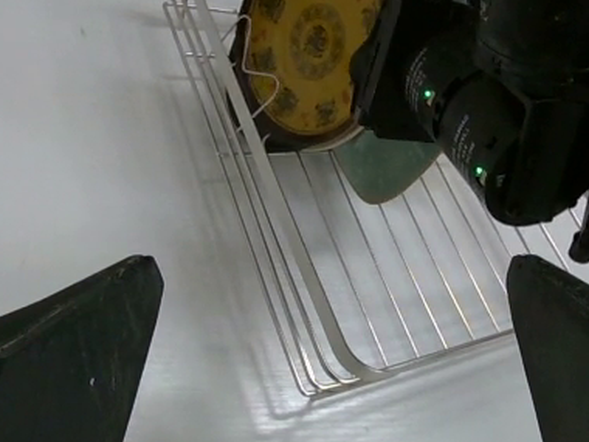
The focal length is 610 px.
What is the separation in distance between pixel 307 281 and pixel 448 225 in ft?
0.788

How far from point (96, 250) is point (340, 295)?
183 mm

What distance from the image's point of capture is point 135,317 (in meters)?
0.142

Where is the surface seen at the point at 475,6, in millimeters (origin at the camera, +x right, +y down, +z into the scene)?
(91, -108, 294)

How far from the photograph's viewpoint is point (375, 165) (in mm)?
479

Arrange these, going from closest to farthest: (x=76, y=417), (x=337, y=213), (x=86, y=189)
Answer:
1. (x=76, y=417)
2. (x=86, y=189)
3. (x=337, y=213)

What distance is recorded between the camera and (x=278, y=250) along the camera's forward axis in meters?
0.480

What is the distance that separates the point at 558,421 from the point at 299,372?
32.9 centimetres

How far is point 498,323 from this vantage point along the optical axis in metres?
0.532

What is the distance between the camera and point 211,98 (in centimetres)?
53.8

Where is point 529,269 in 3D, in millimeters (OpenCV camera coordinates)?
(54, 11, 135)

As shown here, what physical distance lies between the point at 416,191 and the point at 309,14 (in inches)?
8.32

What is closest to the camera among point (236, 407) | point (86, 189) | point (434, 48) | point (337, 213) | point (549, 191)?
point (549, 191)

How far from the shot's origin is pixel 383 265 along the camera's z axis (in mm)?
516

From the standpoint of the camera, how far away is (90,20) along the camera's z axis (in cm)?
53.0

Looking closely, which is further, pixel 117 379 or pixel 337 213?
pixel 337 213

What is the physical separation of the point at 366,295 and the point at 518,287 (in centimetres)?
35.2

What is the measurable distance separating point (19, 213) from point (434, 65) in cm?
28.6

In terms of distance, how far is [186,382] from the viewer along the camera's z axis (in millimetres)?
399

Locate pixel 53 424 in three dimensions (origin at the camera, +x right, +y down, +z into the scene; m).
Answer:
(-0.039, 0.033, 0.105)

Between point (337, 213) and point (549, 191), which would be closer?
point (549, 191)

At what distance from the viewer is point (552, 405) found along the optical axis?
11.8 centimetres

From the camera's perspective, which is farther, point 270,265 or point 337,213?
point 337,213
